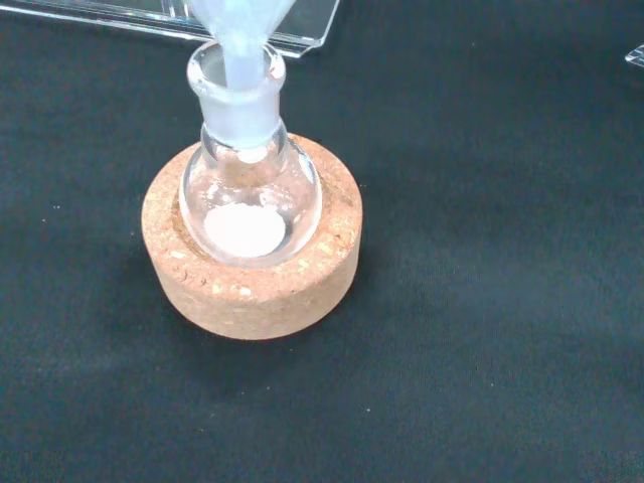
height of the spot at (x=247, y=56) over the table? It's 0.101m up.
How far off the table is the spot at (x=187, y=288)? It's 0.027m up.
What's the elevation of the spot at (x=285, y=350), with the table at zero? It's 0.000m up.
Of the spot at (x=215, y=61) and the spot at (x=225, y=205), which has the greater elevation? The spot at (x=215, y=61) is higher.
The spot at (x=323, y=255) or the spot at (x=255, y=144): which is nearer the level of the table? It's the spot at (x=323, y=255).
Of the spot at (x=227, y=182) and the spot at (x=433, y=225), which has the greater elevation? The spot at (x=227, y=182) is higher.
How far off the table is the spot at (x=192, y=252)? It's 0.030m up.
